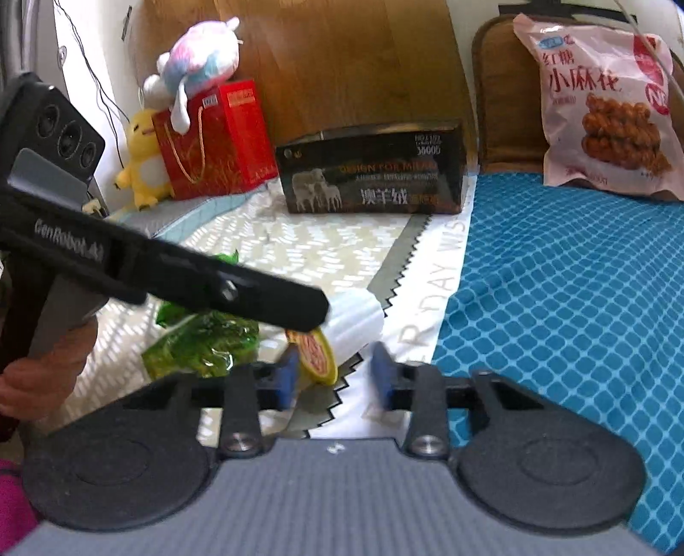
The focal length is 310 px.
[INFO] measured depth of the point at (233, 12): 43 cm
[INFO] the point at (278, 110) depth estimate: 53 cm
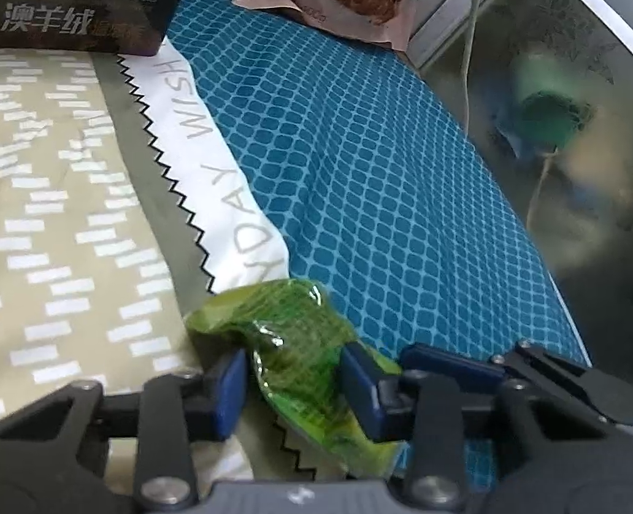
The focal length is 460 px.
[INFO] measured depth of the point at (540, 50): 51 cm
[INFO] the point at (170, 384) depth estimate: 10 cm
